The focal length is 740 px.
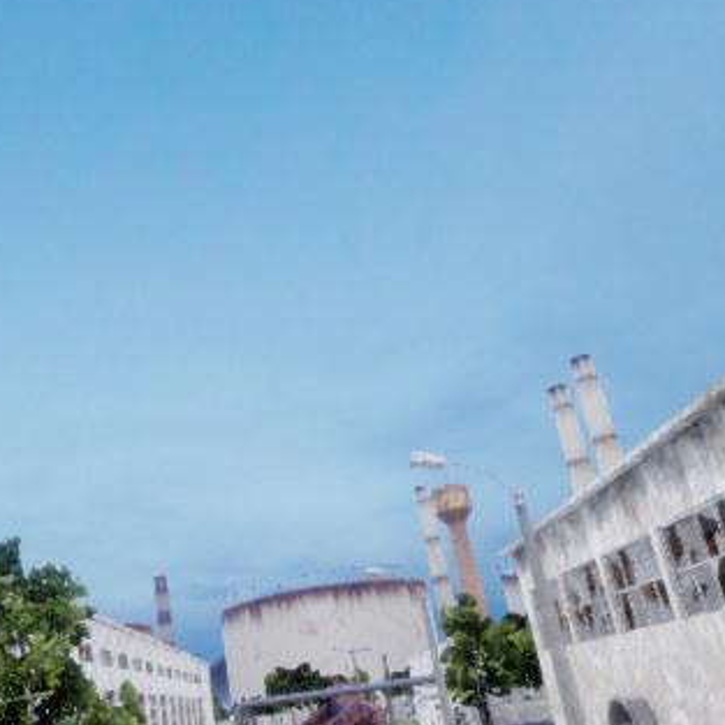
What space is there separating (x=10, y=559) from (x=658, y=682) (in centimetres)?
1904

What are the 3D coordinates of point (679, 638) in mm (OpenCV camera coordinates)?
(8554, 7851, 21453)

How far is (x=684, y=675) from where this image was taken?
21369mm

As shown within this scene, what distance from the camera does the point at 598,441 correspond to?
74661 millimetres

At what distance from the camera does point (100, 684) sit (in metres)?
39.3

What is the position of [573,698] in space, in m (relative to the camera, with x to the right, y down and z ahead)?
(4.72, 7.84, 17.11)

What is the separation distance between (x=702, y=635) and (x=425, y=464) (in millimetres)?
8572

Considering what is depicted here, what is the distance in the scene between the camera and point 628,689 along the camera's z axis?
24.7m

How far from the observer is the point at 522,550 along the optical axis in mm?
33606

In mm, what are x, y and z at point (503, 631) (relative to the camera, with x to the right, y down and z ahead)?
(8713, 17494, 47451)

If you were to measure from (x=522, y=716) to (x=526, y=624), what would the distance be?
878 cm

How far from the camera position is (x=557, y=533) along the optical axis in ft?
96.7

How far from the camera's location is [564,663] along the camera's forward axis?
1744 cm

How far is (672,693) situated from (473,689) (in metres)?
27.8

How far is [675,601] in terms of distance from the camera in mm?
21536

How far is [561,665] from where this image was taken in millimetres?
17421

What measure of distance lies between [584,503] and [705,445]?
25.1ft

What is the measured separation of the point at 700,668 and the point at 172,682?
5383cm
